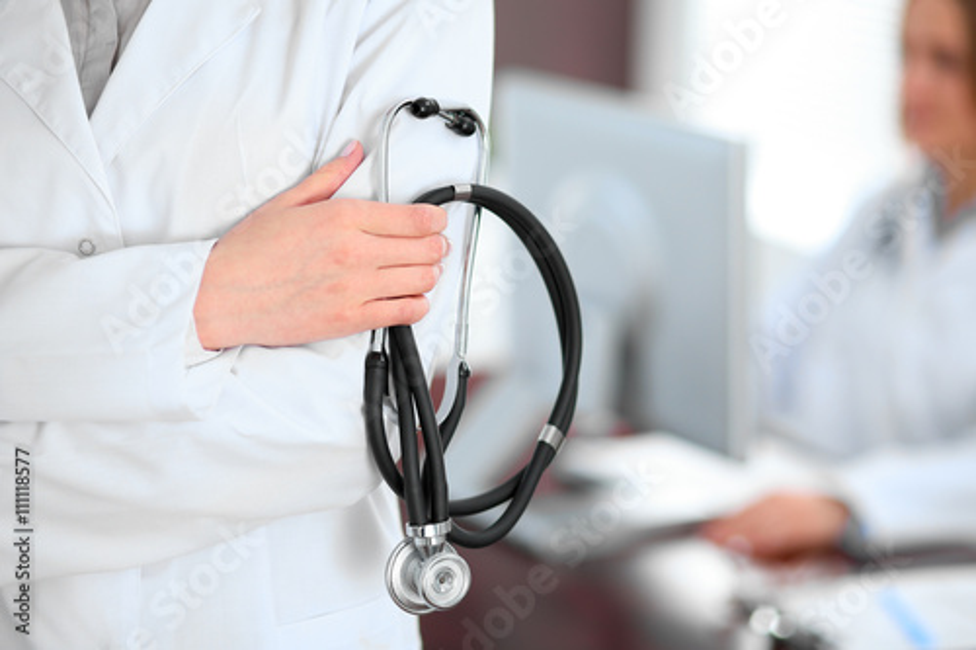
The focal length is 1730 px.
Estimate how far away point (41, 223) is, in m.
1.210
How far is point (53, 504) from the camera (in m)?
1.174
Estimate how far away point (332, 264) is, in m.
1.167
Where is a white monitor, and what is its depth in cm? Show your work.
Position in the image: (635, 256)
Edge pixels: (565, 81), (713, 447)
Size in pixels = √((713 - 565)² + (447 - 81)²) = 395 px
Physical size ≈ 39.0 cm
Distance = focal length · physical size / size in pixels = 1730 · 39.0 / 395 = 170.8 cm
